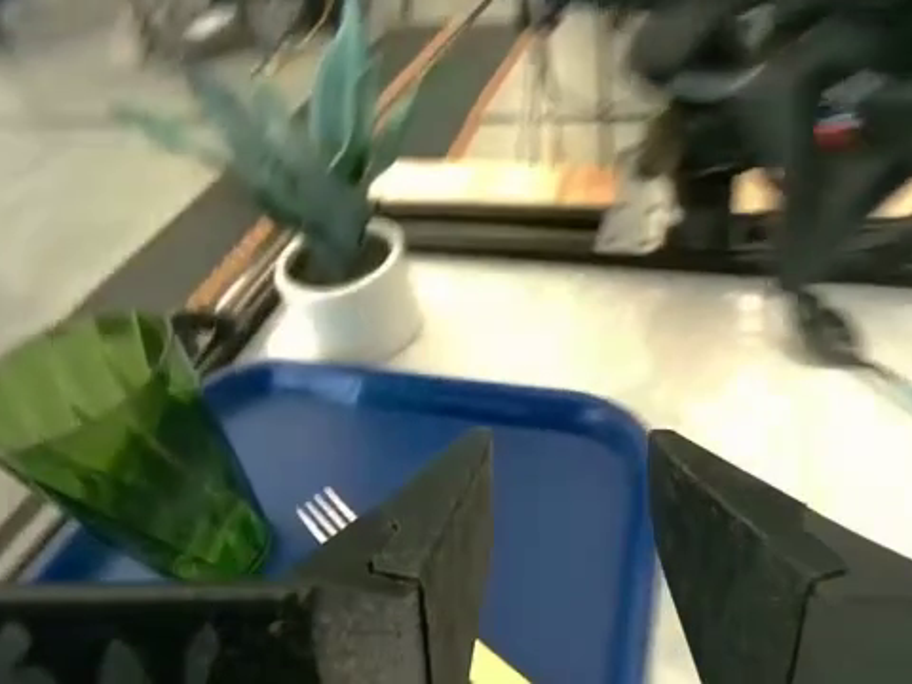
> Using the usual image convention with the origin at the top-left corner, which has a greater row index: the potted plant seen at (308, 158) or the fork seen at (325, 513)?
the fork
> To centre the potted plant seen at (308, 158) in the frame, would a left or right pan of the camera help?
left
